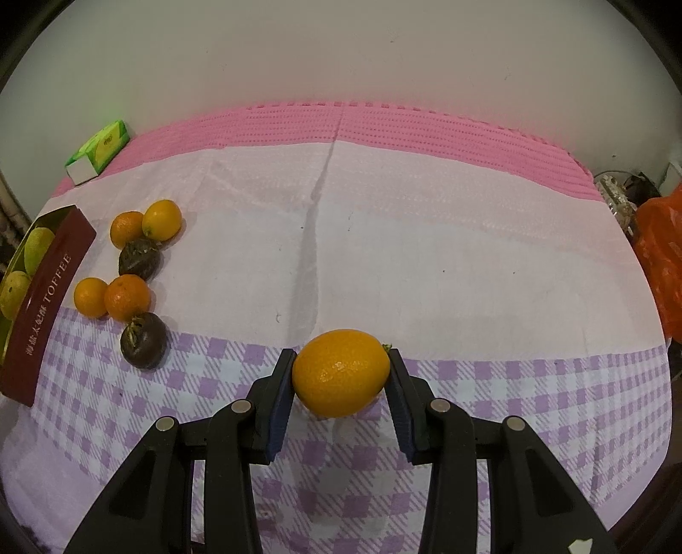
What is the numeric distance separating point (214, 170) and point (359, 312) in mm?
236

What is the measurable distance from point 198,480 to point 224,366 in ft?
0.25

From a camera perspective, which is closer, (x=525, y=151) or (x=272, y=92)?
(x=525, y=151)

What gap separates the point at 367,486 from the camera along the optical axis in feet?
0.35

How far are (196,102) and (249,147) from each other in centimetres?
22.4

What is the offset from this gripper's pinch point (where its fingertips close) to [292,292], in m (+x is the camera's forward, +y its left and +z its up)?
(0.042, 0.032, 0.034)

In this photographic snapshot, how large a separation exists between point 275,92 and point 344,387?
44.7 centimetres

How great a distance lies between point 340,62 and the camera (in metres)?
0.29

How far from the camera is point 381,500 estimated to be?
103mm

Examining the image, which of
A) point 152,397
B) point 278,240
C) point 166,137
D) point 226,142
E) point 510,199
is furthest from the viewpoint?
point 166,137

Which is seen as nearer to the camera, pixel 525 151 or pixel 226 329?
pixel 226 329

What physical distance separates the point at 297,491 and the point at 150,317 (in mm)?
139

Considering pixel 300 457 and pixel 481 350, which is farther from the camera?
pixel 481 350

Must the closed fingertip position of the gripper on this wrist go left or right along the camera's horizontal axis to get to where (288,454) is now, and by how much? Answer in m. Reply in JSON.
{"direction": "left", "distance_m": 0.028}

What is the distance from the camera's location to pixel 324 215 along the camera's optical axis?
0.20 metres

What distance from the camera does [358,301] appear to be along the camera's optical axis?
0.17 meters

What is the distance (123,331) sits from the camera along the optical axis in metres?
0.13

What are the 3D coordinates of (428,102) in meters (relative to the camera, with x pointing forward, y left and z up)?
(0.334, -0.147, 0.305)

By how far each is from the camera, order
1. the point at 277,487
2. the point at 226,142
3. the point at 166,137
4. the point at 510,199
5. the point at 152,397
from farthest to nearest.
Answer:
the point at 166,137, the point at 226,142, the point at 510,199, the point at 152,397, the point at 277,487

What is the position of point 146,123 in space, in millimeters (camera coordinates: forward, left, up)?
(346, 392, 337)

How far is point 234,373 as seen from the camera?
0.14 meters

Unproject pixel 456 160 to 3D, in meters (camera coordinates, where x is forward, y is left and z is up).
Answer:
(0.271, -0.144, 0.158)

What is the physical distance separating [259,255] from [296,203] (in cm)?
6.1

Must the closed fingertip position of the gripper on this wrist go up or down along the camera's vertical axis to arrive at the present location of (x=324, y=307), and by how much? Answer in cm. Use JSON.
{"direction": "up", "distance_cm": 2.6}

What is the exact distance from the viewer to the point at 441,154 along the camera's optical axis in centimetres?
27.5

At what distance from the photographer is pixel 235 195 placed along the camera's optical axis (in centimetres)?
22.8

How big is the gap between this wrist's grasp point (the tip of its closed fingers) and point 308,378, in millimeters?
35
